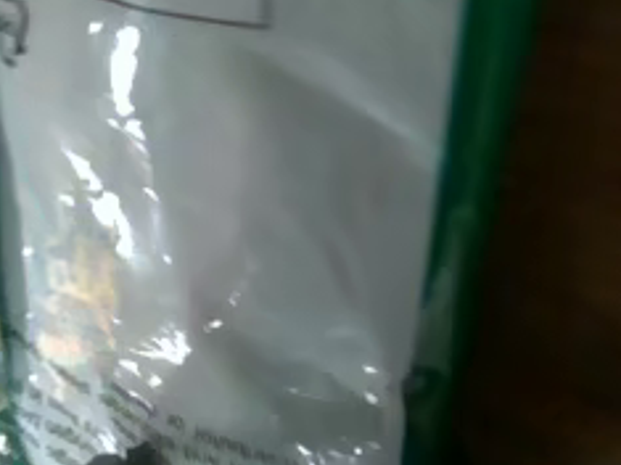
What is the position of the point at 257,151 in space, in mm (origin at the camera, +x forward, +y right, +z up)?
(84, -5, 8)

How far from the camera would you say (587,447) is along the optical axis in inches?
3.33

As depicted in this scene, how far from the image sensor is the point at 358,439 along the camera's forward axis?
9.3 cm

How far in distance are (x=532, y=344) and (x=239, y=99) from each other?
3.7 centimetres

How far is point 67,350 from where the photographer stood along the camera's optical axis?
111 millimetres

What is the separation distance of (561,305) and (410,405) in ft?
0.062

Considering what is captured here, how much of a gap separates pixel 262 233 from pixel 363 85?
0.77 inches

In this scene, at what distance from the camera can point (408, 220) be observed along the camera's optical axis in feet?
0.266

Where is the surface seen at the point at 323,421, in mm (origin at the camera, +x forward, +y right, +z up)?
(94, 1, -20)

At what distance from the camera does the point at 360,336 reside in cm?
8.8

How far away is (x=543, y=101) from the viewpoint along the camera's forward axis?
0.238 feet

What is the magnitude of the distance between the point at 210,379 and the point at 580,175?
48 millimetres

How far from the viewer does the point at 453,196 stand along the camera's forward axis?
7.9 cm

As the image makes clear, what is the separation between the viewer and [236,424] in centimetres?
10.0

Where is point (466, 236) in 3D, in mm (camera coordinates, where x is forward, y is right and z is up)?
(80, 14, 0)

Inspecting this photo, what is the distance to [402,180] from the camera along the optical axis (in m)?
0.079
